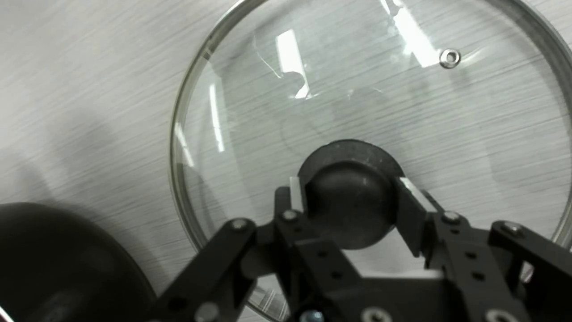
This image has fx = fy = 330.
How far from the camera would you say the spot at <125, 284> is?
26.0 cm
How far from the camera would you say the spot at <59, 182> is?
30.4 cm
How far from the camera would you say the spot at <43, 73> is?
27.6 cm
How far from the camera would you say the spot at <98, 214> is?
30.0 cm
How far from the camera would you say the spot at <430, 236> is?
13.2 cm
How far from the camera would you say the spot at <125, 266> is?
27.0 cm
